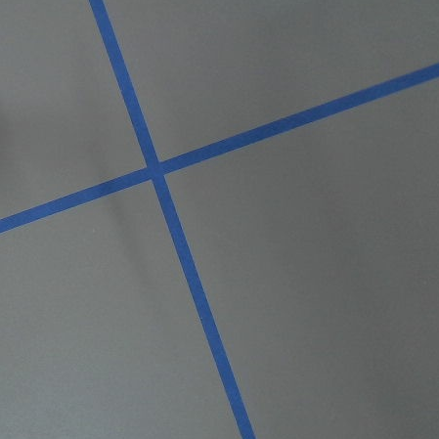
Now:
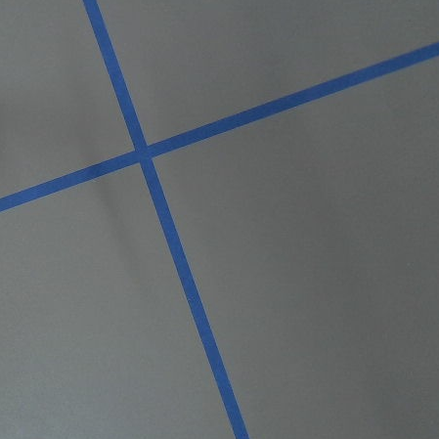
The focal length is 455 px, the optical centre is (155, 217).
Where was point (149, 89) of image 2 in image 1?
[161, 105]
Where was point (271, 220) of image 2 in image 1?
[285, 238]
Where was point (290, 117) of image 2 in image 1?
[305, 133]
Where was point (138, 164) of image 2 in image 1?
[150, 181]
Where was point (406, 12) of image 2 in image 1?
[424, 25]
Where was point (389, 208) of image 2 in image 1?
[406, 226]
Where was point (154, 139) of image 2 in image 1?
[167, 156]
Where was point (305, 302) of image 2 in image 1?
[320, 321]
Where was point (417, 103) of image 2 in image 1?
[436, 118]
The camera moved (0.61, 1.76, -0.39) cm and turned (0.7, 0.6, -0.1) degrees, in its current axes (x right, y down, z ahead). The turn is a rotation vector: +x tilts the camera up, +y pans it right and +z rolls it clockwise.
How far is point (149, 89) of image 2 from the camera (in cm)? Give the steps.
Same point in image 1: (161, 105)
Lens distortion: small
Without the rotation = (161, 105) rotated by (-0.7, -0.6, 0.1) degrees = (156, 111)
Parallax in y = 111 − 89 = 22 px
Pixels from centre = 111 − 217 = -106 px
Depth = (focal length × move down − pixels from centre × move ahead) / parallax = (455 × 1.76 − (-106) × (-0.39)) / 22 = (800.8 − 41.34) / 22 = 759.46 / 22 = 34.5 cm
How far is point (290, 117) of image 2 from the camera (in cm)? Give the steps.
Same point in image 1: (305, 133)
Lens distortion: small
Without the rotation = (305, 133) rotated by (-0.7, -0.6, 0.1) degrees = (300, 139)
Parallax in y = 139 − 117 = 22 px
Pixels from centre = 139 − 217 = -78 px
Depth = (focal length × move down − pixels from centre × move ahead) / parallax = (455 × 1.76 − (-78) × (-0.39)) / 22 = (800.8 − 30.42) / 22 = 770.38 / 22 = 35.0 cm
